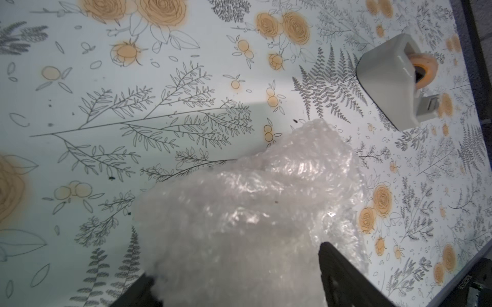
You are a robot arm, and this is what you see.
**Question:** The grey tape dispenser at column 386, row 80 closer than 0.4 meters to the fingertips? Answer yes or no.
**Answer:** Yes

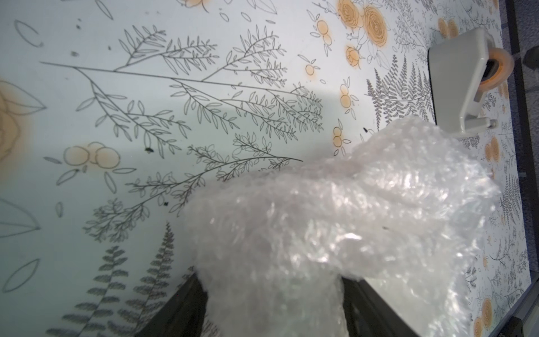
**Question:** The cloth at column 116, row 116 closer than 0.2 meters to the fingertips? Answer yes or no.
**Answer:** Yes

